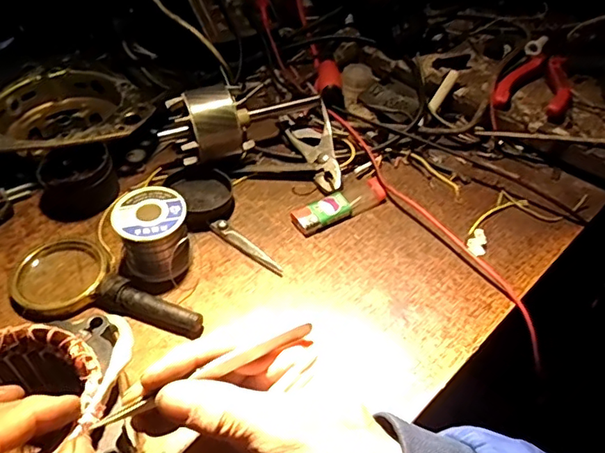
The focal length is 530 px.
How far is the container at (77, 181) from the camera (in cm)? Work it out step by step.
Edges: (36, 176), (117, 176)
True span ≈ 6.8 cm
Span in pixels = 117 - 36 = 81 px
Depth = focal length × true span / span in pixels = 530 × 6.8 / 81 = 44.5 cm
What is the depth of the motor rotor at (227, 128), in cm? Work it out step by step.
Edges: (156, 136), (321, 98)
True span ≈ 15.3 cm
Span in pixels = √((321 - 156)² + (136 - 98)²) = 169 px
Depth = focal length × true span / span in pixels = 530 × 15.3 / 169 = 48.0 cm
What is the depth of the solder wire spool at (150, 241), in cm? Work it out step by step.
Edges: (149, 186), (149, 283)
True span ≈ 7.4 cm
Span in pixels = 283 - 186 = 97 px
Depth = focal length × true span / span in pixels = 530 × 7.4 / 97 = 40.4 cm
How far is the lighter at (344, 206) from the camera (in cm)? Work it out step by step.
Edges: (295, 225), (382, 187)
True span ≈ 8.1 cm
Span in pixels = √((382 - 295)² + (225 - 187)²) = 95 px
Depth = focal length × true span / span in pixels = 530 × 8.1 / 95 = 45.2 cm
